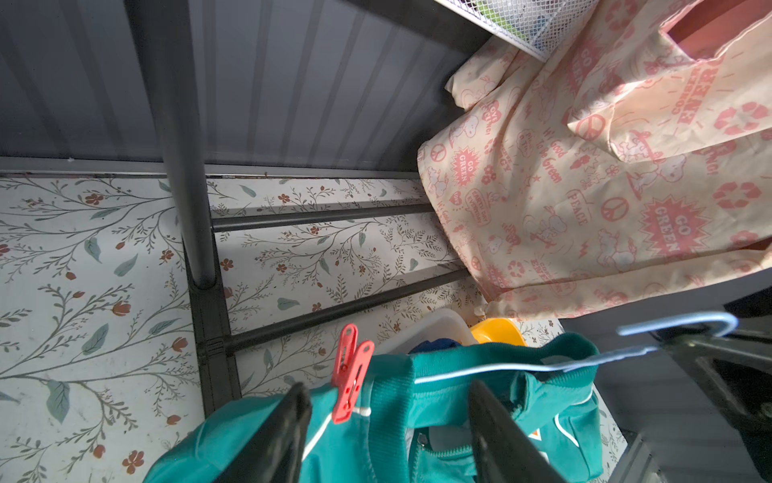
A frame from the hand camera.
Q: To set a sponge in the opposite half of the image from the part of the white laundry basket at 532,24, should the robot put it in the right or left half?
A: Left
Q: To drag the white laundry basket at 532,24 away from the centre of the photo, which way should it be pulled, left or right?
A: Right
